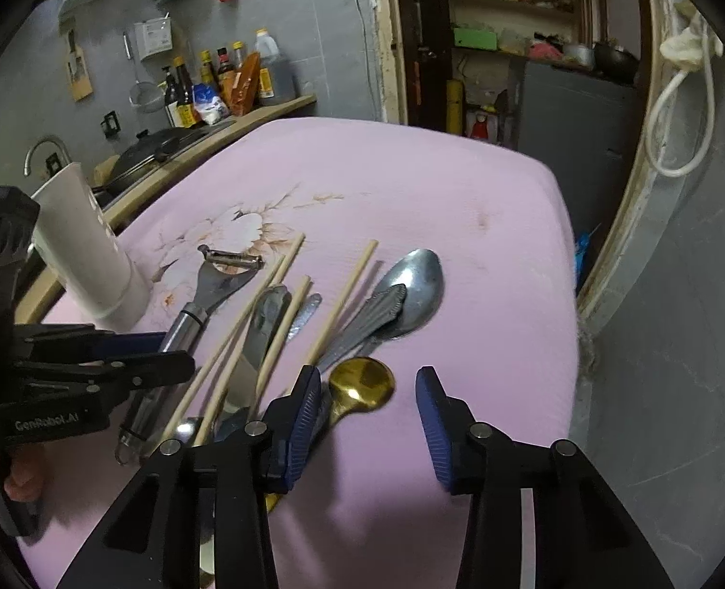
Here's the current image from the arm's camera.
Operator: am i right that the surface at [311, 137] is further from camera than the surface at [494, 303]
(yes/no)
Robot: Yes
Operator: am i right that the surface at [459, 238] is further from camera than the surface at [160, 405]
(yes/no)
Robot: Yes
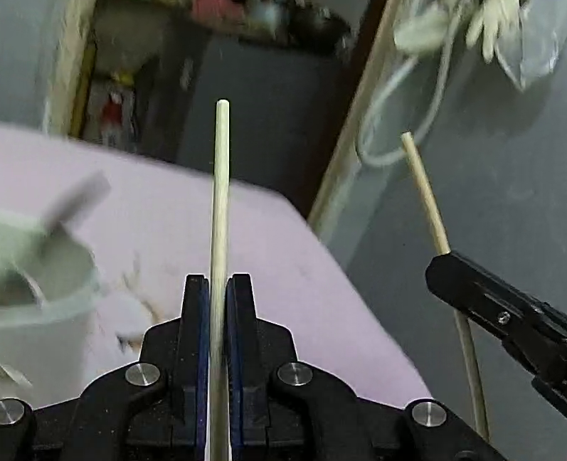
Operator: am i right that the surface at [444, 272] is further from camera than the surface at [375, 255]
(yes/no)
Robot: No
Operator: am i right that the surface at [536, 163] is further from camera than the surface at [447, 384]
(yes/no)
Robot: No
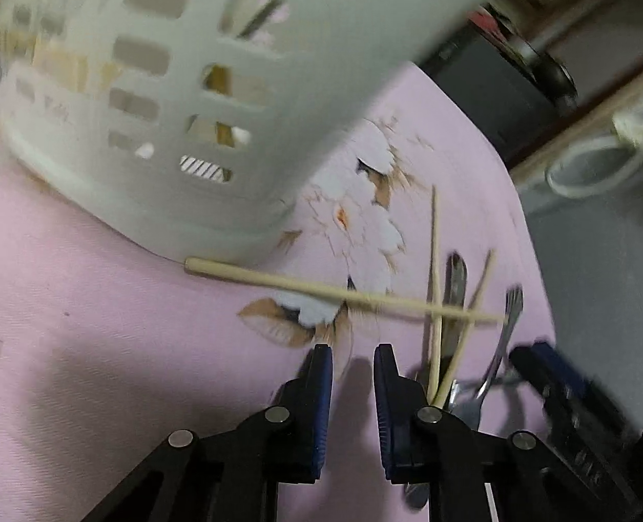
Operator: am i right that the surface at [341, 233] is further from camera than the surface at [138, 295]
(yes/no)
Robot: Yes
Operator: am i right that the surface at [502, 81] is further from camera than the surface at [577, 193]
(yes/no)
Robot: Yes
